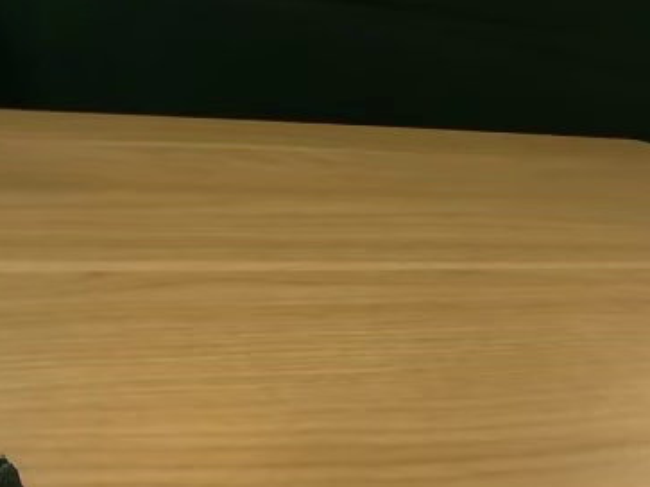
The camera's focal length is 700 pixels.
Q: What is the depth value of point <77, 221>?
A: 44.6 cm
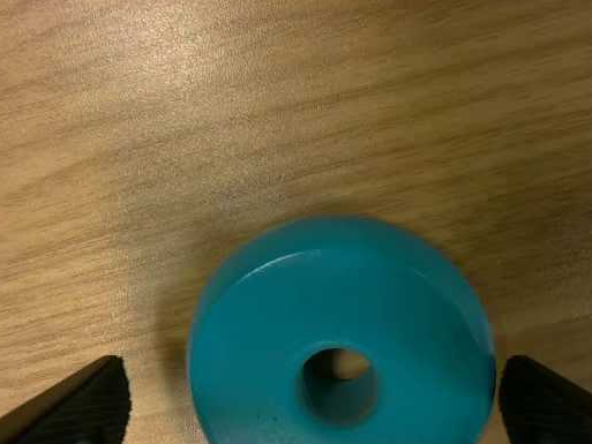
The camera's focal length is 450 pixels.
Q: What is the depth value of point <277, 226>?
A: 10.0 cm
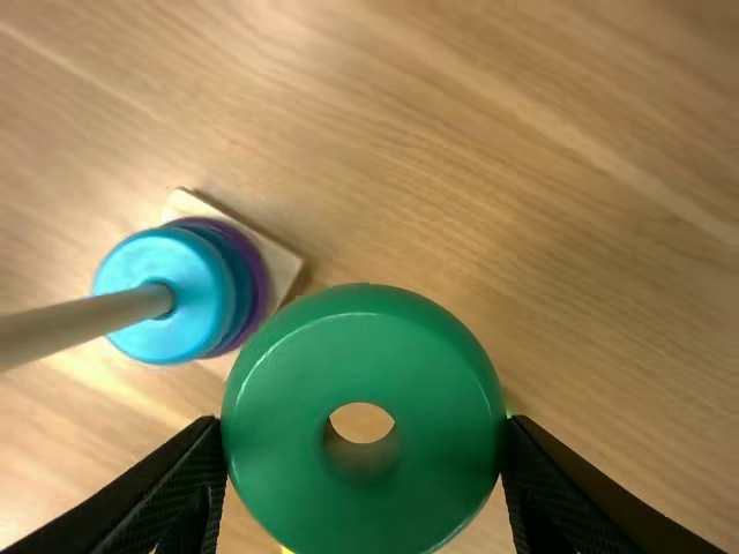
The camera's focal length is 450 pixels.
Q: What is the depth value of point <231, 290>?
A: 20.7 cm
